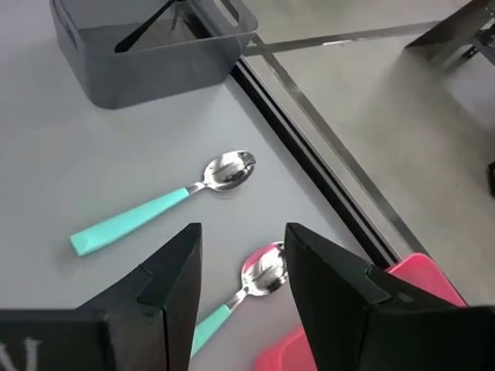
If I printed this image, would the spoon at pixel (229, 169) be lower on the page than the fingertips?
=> No
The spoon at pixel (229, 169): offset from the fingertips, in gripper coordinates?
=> 0.1 centimeters to the left; 5.0 centimeters down; 22.7 centimeters forward
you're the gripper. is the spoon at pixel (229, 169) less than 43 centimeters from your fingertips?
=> Yes
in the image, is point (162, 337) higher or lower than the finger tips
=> Lower
